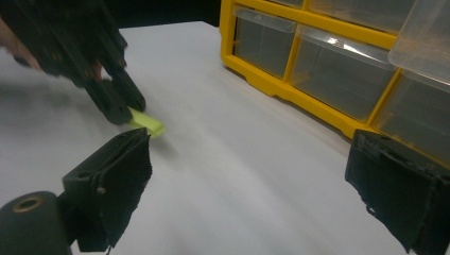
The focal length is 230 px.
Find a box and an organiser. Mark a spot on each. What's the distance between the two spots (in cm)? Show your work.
Box: pixel (343, 71), depth ≈ 26.1 cm
Organiser: pixel (413, 120), depth ≈ 22.4 cm
Difference in the image plane ≈ 7.5 cm
Depth difference = 26.1 - 22.4 = 3.7 cm
Distance = √(difference in the image plane² + depth difference²) = √(7.5² + 3.7²) = 8.4 cm
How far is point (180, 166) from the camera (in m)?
0.220
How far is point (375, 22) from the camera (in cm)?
22.2
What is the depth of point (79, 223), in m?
0.063
